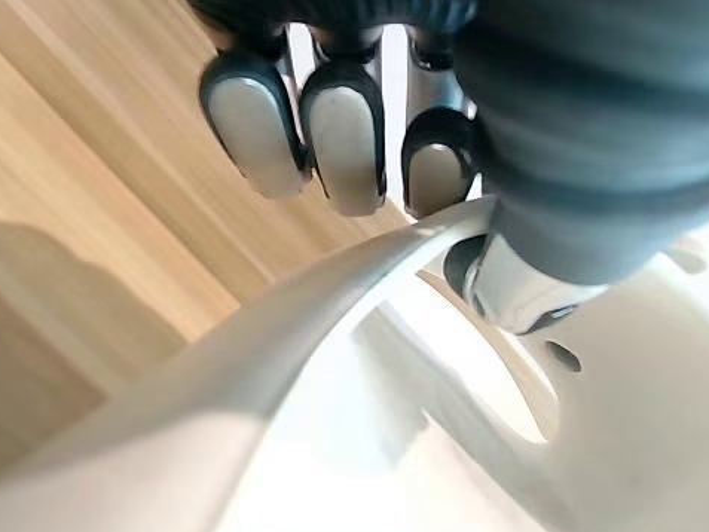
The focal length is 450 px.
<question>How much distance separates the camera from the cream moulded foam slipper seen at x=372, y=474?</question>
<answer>About 13.6 centimetres</answer>
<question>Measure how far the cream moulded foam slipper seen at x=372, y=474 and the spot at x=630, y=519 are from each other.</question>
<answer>About 8.5 centimetres</answer>
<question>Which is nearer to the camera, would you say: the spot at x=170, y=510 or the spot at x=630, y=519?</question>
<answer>The spot at x=170, y=510</answer>
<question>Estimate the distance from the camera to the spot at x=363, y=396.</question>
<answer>About 13.8 centimetres</answer>
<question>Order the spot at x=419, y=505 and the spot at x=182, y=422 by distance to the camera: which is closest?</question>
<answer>The spot at x=182, y=422</answer>
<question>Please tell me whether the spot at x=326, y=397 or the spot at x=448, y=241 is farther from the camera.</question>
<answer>The spot at x=326, y=397</answer>
